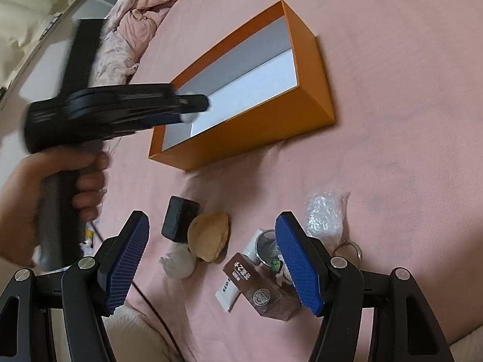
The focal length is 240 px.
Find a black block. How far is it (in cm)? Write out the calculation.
Position in the image: (179, 218)
Endpoints: (174, 242), (186, 198)
Span in the image = √((186 − 174)² + (242 − 198)²) = 46 px
Actual span ≈ 5.9 cm
Distance from the camera = focal length × actual span / span in the image = 240 × 5.9 / 46 = 30.8 cm
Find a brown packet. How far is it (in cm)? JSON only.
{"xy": [262, 293], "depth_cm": 13.5}
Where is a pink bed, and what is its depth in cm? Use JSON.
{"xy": [404, 90], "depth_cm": 13.8}
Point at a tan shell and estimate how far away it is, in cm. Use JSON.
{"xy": [210, 234], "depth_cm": 23.6}
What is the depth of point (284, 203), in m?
0.204
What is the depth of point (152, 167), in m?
0.461
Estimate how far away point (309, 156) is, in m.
0.200
